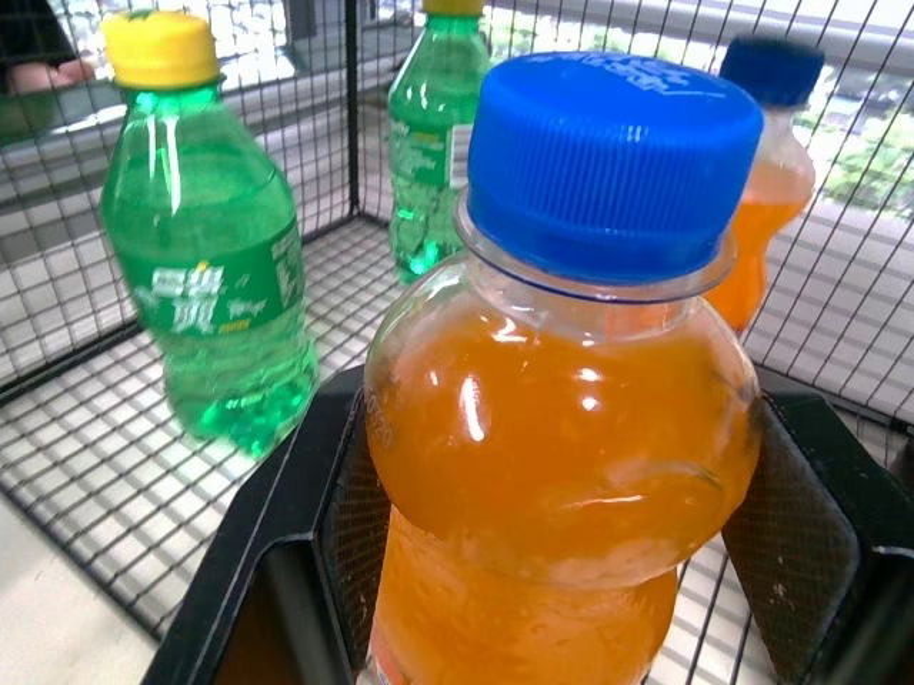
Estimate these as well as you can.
What is the depth value of the green plastic bottle near (439, 79)? Give it in centimeters. Answer in JSON. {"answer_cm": 27.8}
Does a 1.4cm opening suffice to grasp the blue cap near (566, 127) across its width? Answer in JSON. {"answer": false}
